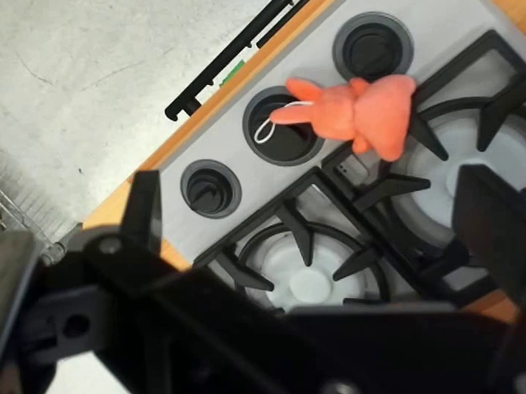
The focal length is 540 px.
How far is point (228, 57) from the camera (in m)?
0.460
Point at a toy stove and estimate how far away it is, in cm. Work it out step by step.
Position in the image: (315, 223)
Edges: (274, 61), (489, 289)
Size in pixels = √((489 − 274)² + (289 − 61)²) = 313 px
Actual size ≈ 21.3 cm
Distance = focal length × actual size ÷ size in pixels = 540 × 21.3 ÷ 313 = 36.7 cm
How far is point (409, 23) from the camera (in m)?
0.334
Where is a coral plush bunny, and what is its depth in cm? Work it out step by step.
Position in the image: (357, 111)
Edges: (299, 99), (408, 120)
Size in pixels = √((408 − 299)² + (120 − 99)²) = 111 px
Actual size ≈ 7.2 cm
Distance = focal length × actual size ÷ size in pixels = 540 × 7.2 ÷ 111 = 35.0 cm
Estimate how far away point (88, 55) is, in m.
1.112
